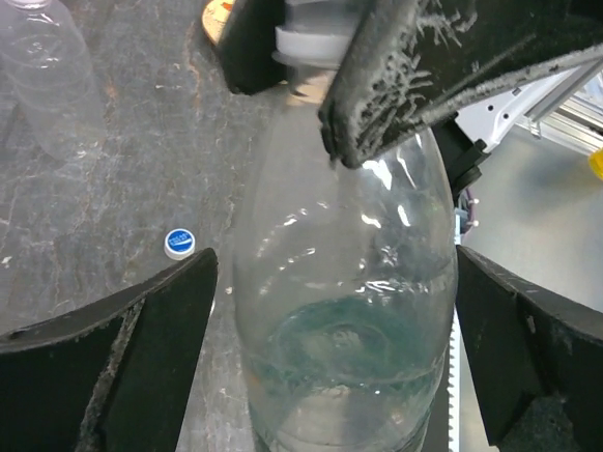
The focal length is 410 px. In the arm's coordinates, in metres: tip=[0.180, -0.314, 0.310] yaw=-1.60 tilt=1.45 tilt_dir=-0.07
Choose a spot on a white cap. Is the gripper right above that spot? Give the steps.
White cap: at (180, 239)
Spot straight below the gripper: (333, 255)
Gap right in the picture: about -0.077 m
Gap up in the picture: about 0.133 m
Picture right, in the arm's axes = (cos(yaw), sin(yaw)) = (cos(-1.60), sin(-1.60)) = (-0.029, -1.000)
Picture up, in the arm's axes = (-sin(yaw), cos(yaw)) = (1.000, -0.029)
Move = gap right * picture right + gap up * picture up = -0.077 * (-0.029, -1.000) + 0.133 * (1.000, -0.029) = (0.135, 0.073) m
Goal = tip + move = (0.180, -0.314) + (0.135, 0.073) = (0.315, -0.241) m
Length of the move = sqrt(0.135^2 + 0.073^2) = 0.153 m
Lined up (within 0.02 m)? 0.153 >= 0.02, so no
